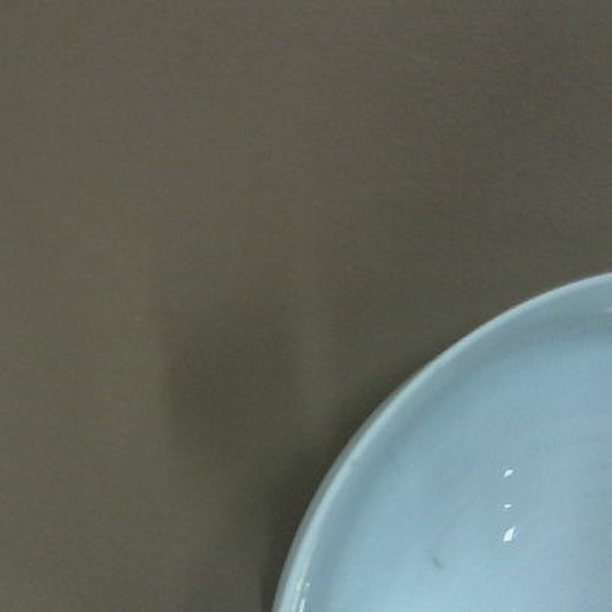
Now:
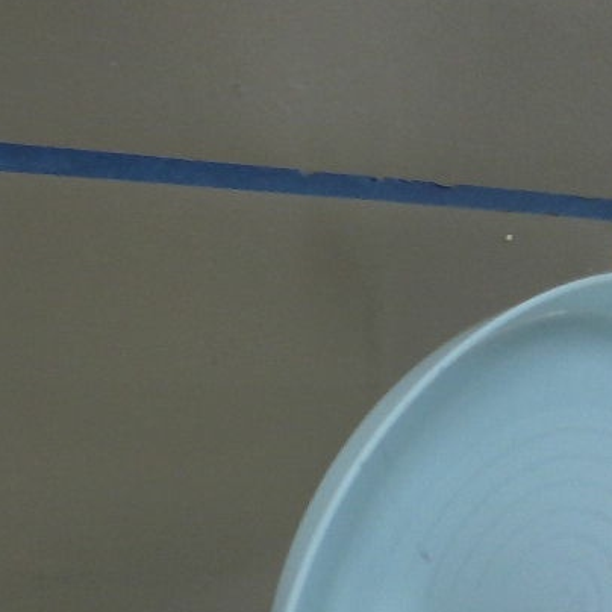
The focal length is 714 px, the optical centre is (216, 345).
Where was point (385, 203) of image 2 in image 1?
out of view
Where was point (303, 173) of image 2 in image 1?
out of view
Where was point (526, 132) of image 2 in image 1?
out of view
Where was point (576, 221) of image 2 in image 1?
out of view
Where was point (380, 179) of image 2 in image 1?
out of view
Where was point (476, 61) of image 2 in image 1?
out of view
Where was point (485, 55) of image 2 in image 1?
out of view
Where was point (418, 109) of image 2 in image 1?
out of view
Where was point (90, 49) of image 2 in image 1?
out of view
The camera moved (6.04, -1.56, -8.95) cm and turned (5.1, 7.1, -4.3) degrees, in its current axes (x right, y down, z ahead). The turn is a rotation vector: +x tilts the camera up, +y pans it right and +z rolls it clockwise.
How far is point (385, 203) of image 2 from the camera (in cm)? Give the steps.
Same point in image 1: out of view, so can't triangulate
Depth ≈ 29.2 cm
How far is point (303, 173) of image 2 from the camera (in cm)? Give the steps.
Same point in image 1: out of view, so can't triangulate
Depth ≈ 28.0 cm
